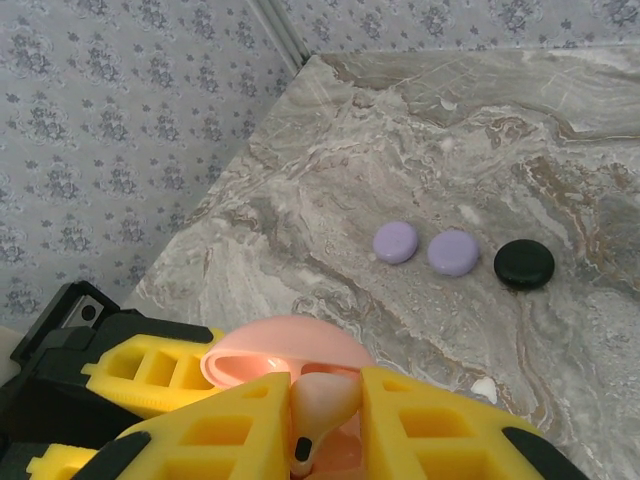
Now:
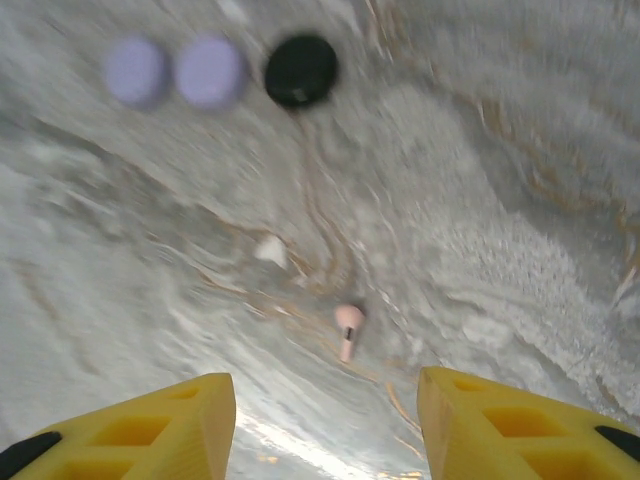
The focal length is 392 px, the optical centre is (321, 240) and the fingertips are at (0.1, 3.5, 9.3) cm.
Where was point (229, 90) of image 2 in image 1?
[464, 266]
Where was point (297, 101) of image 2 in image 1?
[518, 283]
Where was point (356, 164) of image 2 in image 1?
[564, 339]
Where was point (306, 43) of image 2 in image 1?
[532, 248]
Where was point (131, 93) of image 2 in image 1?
[388, 253]
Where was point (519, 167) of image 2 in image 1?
out of view
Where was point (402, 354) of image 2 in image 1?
out of view
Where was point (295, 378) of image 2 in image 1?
out of view
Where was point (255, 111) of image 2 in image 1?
[481, 284]
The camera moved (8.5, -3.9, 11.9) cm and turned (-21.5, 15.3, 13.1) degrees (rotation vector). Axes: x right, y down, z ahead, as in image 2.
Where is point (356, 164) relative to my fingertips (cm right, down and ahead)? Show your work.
In image 1: (564, 339)
Lens distortion: small
Corrected for the turn = (564, 339) rotated by (21.5, -15.3, -13.1) degrees = (435, 147)
Parallax in x = 435 - 356 = 79 px
Pixels from centre = 435 - 321 = 114 px
Depth = (focal length * move right - pixels from centre * move ahead) / parallax = (392 * 8.5 - 114 * 11.9) / 79 = (3332 - 1356.6) / 79 = 1975.4 / 79 = 25.0 cm
Right of the camera = (x - centre x) * depth / focal length = (356 - 321) * 25.0 / 392 = 2.2 cm
Down from the camera = (y - centre y) * depth / focal length = (164 - 240) * 25.0 / 392 = -4.8 cm
Offset = (right, down, depth) - fingertips = (2.2, -4.8, 25.0) - (0.1, 3.5, 9.3) = (2.1, -8.3, 15.7) cm
Between the fingers? no
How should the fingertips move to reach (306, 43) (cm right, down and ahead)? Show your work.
In image 1: (532, 248)
Lens distortion: small
Corrected for the turn = (532, 248) rotated by (21.5, -15.3, -13.1) degrees = (402, 65)
Parallax in x = 402 - 306 = 96 px
Pixels from centre = 402 - 321 = 81 px
Depth = (focal length * move right - pixels from centre * move ahead) / parallax = (392 * 8.5 - 81 * 11.9) / 96 = (3332 - 963.9) / 96 = 2368.1 / 96 = 24.7 cm
Right of the camera = (x - centre x) * depth / focal length = (306 - 321) * 24.7 / 392 = -0.9 cm
Down from the camera = (y - centre y) * depth / focal length = (43 - 240) * 24.7 / 392 = -12.4 cm
Offset = (right, down, depth) - fingertips = (-0.9, -12.4, 24.7) - (0.1, 3.5, 9.3) = (-1.0, -15.9, 15.4) cm
Between the fingers? no
